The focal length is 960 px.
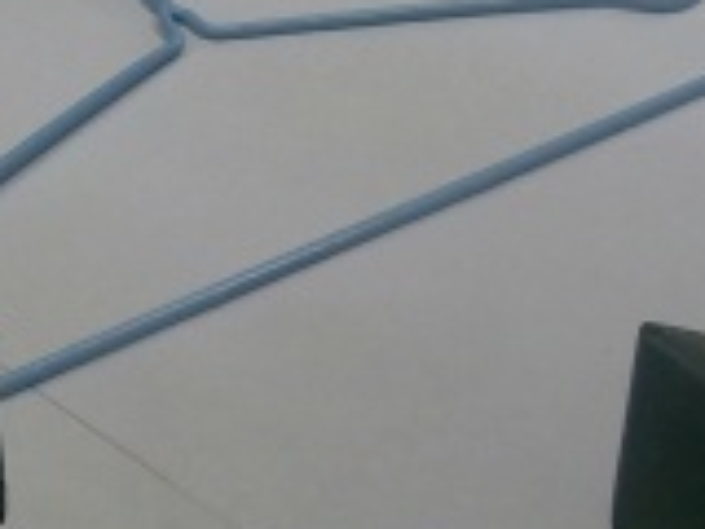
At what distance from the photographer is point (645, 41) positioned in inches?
12.06

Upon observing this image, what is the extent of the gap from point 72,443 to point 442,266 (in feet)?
0.319

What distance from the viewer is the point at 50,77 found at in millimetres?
287

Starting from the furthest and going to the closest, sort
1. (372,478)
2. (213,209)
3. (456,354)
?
(213,209), (456,354), (372,478)

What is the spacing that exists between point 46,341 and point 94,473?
39 mm

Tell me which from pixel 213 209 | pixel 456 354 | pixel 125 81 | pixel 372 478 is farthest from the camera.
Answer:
pixel 125 81

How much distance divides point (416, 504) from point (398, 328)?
4.6 centimetres

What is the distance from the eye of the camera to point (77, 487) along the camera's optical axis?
18.8 cm

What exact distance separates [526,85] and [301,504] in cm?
15.3

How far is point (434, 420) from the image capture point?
8.04 inches

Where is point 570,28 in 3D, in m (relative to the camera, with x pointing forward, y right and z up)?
(0.311, 0.065, 0.071)

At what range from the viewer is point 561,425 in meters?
0.205

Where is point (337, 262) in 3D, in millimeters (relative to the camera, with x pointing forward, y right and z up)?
(236, -5, 0)

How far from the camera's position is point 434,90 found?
0.286 meters

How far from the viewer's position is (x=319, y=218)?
9.73 inches

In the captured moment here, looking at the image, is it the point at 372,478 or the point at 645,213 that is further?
the point at 645,213

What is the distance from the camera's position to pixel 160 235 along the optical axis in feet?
0.790

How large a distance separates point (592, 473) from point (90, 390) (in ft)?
0.350

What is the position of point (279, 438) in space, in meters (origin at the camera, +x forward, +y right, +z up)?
(0.199, -0.016, -0.037)

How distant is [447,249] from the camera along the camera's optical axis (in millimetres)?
241

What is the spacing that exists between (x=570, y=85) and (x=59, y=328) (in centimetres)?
16.2

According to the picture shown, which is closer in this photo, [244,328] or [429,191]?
[244,328]

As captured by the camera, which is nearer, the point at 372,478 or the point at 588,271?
the point at 372,478
